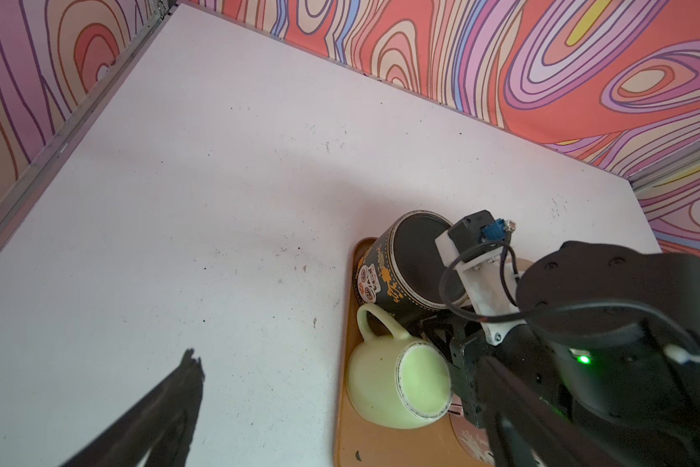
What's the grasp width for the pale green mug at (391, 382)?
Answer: 109 mm or so.
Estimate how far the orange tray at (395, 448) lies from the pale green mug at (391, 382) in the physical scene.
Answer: It comes to 124 mm.
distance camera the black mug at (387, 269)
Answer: Roughly 294 mm from the viewpoint.
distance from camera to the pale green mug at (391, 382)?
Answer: Roughly 243 mm.
